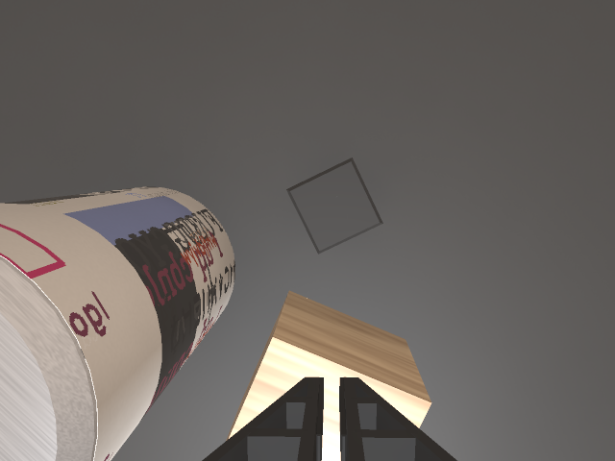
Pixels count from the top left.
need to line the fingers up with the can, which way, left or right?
left
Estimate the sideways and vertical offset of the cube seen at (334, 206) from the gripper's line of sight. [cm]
0.1 right, then 4.5 up
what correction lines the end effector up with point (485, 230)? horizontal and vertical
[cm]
6.3 right, then 3.2 up
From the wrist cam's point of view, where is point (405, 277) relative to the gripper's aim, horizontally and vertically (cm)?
3.0 right, then 1.2 up
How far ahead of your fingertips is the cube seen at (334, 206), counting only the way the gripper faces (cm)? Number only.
4.8
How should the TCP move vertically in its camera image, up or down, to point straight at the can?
up
